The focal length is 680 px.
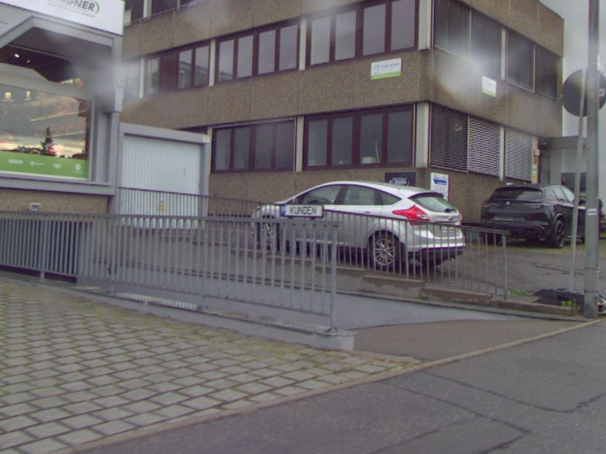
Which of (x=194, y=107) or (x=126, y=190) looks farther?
(x=194, y=107)

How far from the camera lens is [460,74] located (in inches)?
815

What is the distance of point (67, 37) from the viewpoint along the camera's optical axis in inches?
518

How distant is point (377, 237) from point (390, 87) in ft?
33.3

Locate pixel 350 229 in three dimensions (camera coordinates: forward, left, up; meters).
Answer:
(12.37, -0.82, -0.03)

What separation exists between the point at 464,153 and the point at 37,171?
508 inches

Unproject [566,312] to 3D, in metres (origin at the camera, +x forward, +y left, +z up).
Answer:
(9.08, -3.22, -1.00)

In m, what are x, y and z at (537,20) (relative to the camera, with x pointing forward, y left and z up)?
(25.14, -8.18, 7.07)

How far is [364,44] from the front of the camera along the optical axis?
68.8 ft

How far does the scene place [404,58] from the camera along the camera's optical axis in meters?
19.8

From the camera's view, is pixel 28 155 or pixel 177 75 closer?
pixel 28 155

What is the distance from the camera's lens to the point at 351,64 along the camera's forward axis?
20960 mm

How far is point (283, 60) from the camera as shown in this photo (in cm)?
2798

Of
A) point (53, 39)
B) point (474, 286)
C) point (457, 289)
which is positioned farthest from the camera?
point (53, 39)

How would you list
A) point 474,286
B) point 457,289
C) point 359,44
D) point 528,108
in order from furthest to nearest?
point 528,108 > point 359,44 > point 474,286 > point 457,289

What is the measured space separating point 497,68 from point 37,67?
1446cm

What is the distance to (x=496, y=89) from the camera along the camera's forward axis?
22575 mm

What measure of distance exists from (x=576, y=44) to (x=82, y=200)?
67.9ft

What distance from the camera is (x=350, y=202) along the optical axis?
12689 millimetres

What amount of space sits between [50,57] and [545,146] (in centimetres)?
1924

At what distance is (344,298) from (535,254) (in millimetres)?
6888

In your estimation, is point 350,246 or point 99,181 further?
point 99,181

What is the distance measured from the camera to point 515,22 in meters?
23.6
